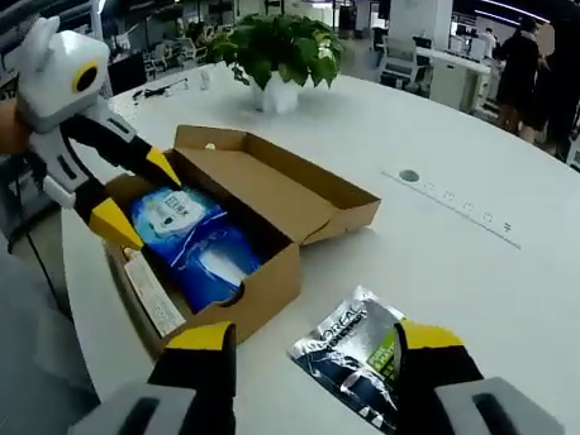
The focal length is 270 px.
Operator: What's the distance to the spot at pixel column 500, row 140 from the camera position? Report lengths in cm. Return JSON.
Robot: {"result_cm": 60.6}
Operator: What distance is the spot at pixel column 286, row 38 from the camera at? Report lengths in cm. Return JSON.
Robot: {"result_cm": 55.6}
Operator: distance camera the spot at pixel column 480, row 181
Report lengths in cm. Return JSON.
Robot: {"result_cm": 45.0}
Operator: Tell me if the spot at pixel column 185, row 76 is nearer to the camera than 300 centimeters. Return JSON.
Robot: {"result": true}
